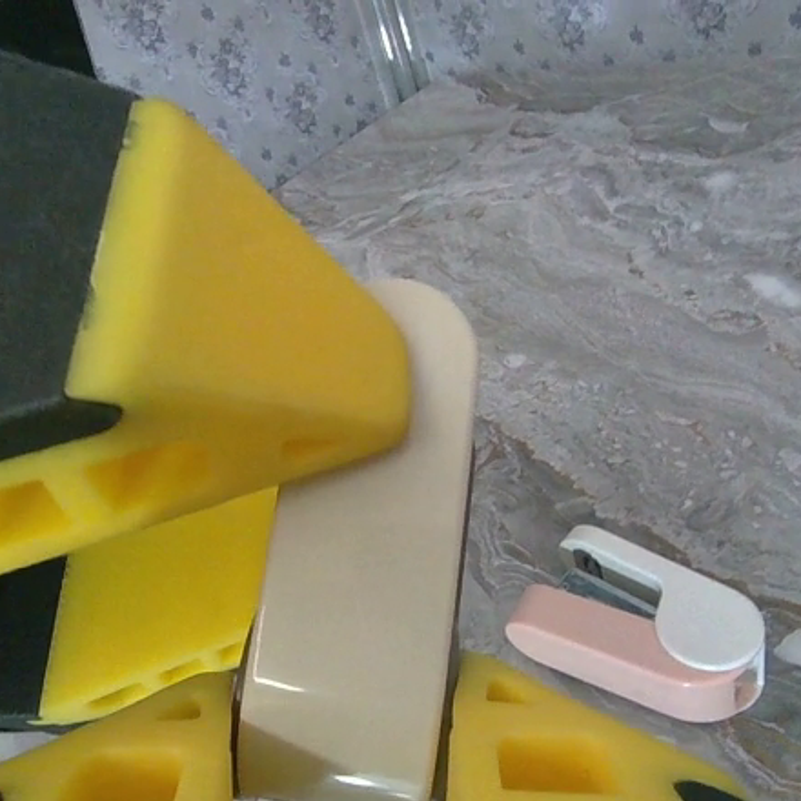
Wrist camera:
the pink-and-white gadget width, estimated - 4cm
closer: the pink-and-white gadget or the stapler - The stapler
